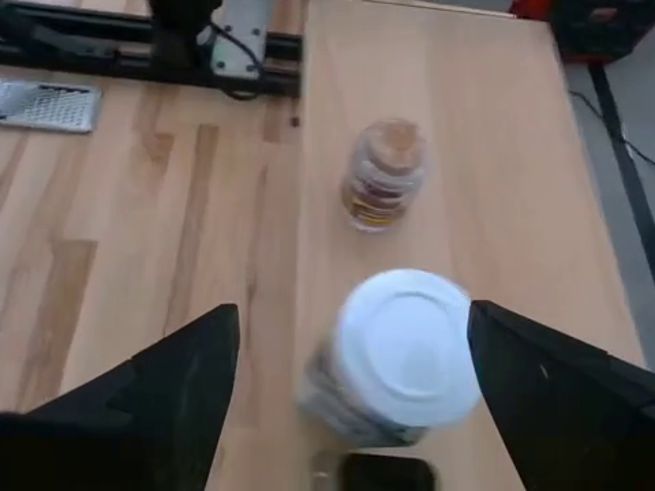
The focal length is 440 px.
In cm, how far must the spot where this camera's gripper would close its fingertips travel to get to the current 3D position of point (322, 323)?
12.6

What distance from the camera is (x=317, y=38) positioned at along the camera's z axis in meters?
0.322

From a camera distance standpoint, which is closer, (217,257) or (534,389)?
(534,389)

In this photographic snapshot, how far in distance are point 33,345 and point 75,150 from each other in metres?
0.189

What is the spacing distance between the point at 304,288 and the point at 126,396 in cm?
18.0

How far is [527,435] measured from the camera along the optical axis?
0.084m

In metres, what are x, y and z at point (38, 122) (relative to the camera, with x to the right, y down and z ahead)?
(-0.283, -0.121, 0.425)

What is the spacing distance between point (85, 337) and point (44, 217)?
121mm

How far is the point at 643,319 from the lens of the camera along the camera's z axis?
1393 mm

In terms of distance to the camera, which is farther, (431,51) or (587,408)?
(431,51)

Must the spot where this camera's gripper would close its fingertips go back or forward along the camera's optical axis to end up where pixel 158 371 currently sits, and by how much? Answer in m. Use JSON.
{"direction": "back", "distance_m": 0.041}

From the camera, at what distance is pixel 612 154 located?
167.4 cm

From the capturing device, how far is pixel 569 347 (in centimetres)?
8.0

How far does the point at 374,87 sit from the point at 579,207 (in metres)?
0.156

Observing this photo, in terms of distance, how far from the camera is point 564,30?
170.3cm

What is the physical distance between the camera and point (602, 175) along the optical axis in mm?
1624

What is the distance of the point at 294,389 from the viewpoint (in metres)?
0.217

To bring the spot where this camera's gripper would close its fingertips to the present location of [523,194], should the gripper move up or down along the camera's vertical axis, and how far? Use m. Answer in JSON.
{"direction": "up", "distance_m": 0.051}

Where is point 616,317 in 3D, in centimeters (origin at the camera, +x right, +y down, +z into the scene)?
(16.5, 4.1, 25.7)

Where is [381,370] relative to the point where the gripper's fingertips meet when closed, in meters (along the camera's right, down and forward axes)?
(0.007, 0.015, 0.011)

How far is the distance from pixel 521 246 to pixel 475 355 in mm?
186

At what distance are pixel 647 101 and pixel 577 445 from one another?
2249 millimetres

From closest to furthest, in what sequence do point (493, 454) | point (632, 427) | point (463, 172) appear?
point (632, 427), point (493, 454), point (463, 172)

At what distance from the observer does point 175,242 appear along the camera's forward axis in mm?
396

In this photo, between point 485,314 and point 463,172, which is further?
point 463,172

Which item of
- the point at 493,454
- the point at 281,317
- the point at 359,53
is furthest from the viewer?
the point at 281,317

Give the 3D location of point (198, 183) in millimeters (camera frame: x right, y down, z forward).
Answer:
(-124, -60, 425)
